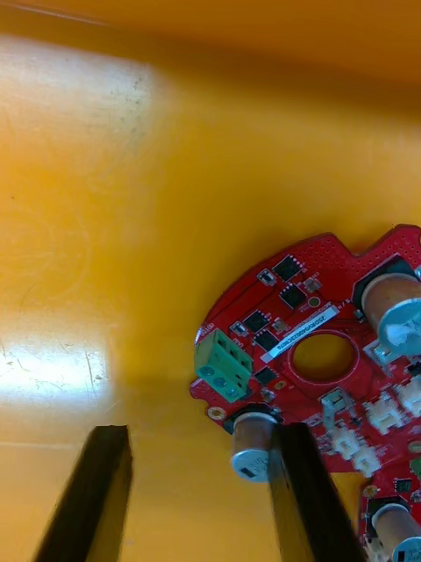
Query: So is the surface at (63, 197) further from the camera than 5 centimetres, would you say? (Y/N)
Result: Y
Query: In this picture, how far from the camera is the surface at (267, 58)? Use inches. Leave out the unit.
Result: 3.3
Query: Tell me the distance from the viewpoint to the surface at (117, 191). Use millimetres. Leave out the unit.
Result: 93
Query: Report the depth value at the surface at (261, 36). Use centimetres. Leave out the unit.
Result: 8.1
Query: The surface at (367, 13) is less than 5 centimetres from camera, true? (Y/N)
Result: N
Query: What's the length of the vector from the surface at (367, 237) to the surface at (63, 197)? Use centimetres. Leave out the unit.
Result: 8.8
